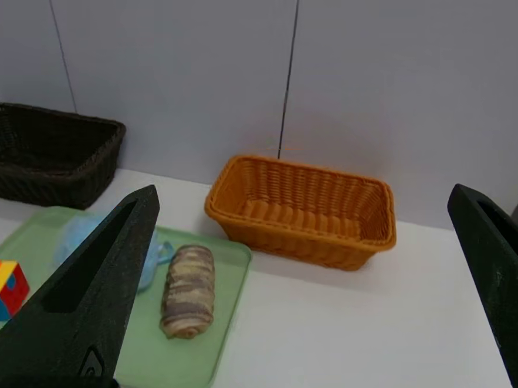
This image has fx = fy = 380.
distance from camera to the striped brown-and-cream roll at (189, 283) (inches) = 20.0
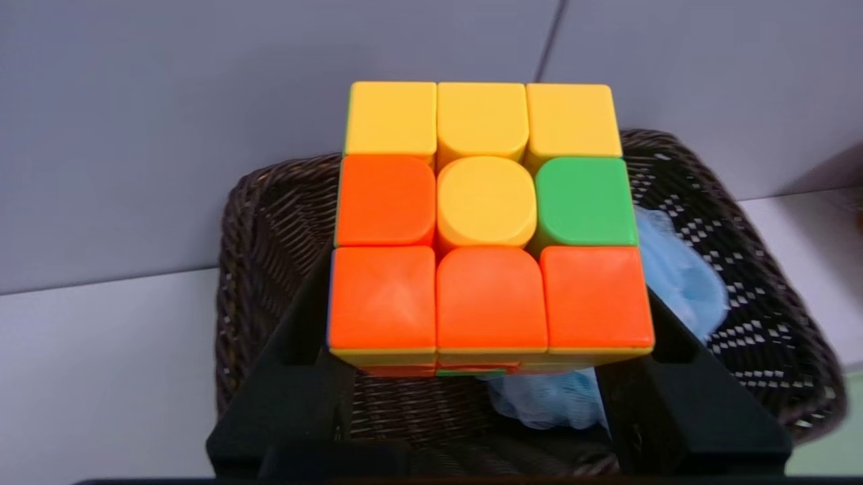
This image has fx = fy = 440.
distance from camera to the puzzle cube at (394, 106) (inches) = 3.6
